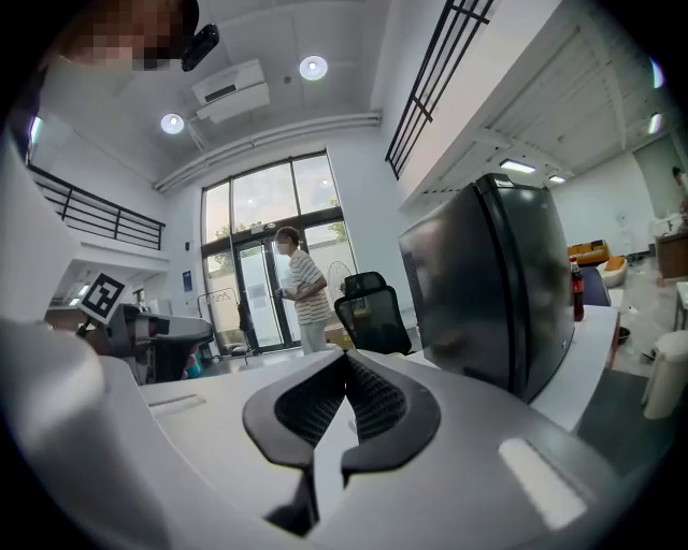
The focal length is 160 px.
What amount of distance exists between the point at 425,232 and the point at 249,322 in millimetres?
3662

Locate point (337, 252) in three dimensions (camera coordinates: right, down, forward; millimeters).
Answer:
(-207, -390, 3309)

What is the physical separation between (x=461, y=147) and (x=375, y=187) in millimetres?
1899

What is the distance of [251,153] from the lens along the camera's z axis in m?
3.05

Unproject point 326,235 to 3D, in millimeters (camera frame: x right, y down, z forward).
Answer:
(-435, -757, 3329)

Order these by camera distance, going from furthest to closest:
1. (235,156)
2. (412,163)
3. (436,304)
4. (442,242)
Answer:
(235,156)
(412,163)
(436,304)
(442,242)

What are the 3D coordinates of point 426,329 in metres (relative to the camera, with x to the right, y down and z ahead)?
(0.260, 0.189, 0.487)

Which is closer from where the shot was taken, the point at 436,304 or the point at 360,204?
the point at 436,304

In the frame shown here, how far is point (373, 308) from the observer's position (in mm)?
1174

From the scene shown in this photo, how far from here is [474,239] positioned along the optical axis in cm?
25.6

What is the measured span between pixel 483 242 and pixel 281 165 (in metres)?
4.50

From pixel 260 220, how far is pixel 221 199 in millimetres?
1441

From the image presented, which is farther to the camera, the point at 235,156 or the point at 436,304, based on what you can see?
the point at 235,156

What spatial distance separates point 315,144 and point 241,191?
215.0 cm

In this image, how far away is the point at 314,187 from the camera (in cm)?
340.0

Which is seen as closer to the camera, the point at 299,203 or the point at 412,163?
the point at 412,163

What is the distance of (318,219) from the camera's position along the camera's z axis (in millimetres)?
3306

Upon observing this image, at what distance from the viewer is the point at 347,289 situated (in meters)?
1.14

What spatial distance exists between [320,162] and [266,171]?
1.39m

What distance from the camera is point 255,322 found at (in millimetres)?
3148

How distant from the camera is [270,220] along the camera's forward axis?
3.31 m

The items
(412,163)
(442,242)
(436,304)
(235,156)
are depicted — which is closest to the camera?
(442,242)

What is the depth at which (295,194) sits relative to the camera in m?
3.37
